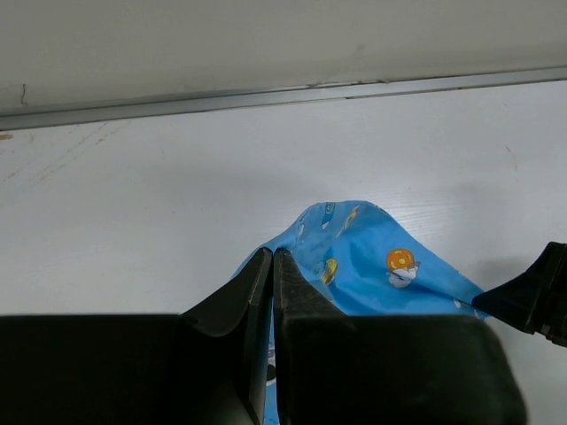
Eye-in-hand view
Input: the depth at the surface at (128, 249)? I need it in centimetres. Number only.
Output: 47.7
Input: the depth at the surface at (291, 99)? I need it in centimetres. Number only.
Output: 56.1
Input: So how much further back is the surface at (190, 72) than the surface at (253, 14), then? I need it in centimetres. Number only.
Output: 8.0
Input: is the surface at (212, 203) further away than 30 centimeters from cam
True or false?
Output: True
